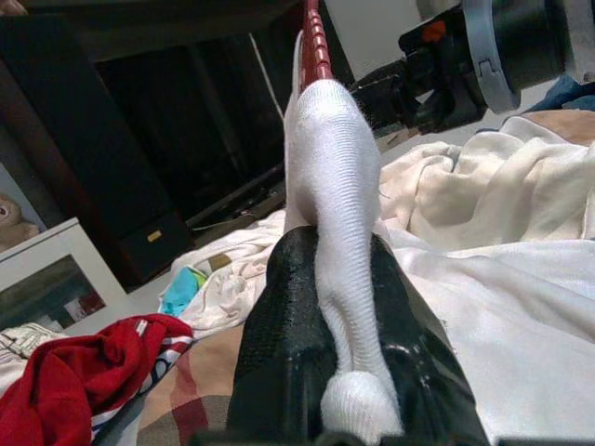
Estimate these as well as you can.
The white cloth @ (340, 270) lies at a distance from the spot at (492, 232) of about 10.5 inches.
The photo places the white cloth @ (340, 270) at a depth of 2.3 inches.
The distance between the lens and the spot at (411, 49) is 8.2 inches.
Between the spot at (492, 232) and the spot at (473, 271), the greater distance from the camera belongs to the spot at (492, 232).
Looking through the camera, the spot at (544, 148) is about 12.0 inches away.
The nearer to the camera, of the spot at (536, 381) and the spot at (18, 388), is the spot at (536, 381).
